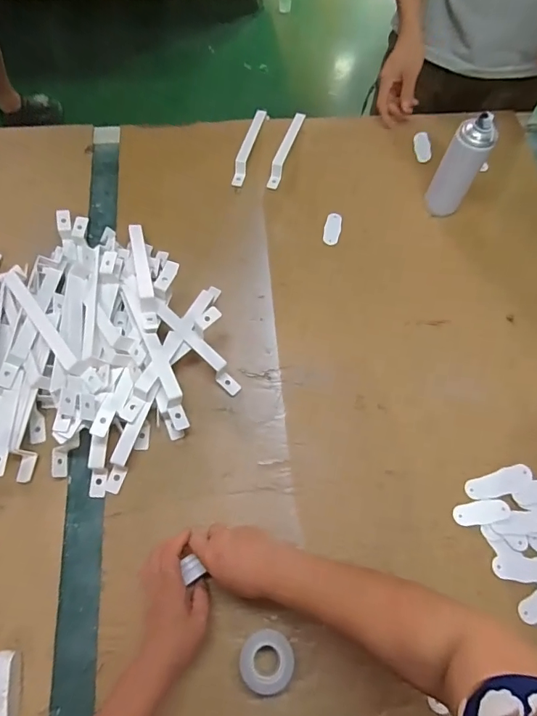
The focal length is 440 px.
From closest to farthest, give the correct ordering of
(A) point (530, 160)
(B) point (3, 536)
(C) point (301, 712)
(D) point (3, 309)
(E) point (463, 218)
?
(C) point (301, 712) < (B) point (3, 536) < (D) point (3, 309) < (E) point (463, 218) < (A) point (530, 160)

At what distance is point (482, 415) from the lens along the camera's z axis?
66.9 centimetres

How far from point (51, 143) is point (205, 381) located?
60.3 cm

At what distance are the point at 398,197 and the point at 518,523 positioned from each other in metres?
0.60

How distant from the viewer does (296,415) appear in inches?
25.75

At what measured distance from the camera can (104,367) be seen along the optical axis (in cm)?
61.3

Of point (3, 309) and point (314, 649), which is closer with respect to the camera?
point (314, 649)

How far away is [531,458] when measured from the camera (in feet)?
2.12

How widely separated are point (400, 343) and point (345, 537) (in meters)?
0.31

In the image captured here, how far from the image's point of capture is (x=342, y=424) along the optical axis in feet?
2.15

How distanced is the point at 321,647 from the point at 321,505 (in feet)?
0.54

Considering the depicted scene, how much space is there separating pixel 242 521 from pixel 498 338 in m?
0.50

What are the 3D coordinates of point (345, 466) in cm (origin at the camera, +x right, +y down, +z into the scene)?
(10.9, 15.5, 63.3)

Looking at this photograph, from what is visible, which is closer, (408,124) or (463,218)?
(463,218)

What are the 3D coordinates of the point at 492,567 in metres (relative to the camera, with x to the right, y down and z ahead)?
(0.289, 0.270, 0.572)

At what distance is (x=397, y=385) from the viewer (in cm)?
68.1

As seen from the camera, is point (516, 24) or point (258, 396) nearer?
point (258, 396)

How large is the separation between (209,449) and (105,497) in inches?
5.93

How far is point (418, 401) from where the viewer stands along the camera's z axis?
67.0 centimetres

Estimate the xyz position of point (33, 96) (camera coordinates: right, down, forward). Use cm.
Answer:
(-107.6, -119.6, 203.1)

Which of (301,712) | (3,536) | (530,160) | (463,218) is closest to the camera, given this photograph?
(301,712)

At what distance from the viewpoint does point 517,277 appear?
780mm

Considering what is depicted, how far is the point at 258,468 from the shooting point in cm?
62.3
